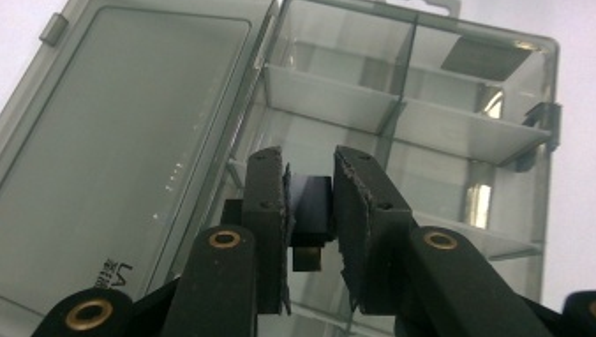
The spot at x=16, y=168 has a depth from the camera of 0.198 meters.
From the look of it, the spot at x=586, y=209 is 0.200 meters from the camera.
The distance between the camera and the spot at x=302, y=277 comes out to 0.187 meters.
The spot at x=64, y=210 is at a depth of 0.192 meters.
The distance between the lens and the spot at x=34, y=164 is 0.199 meters.
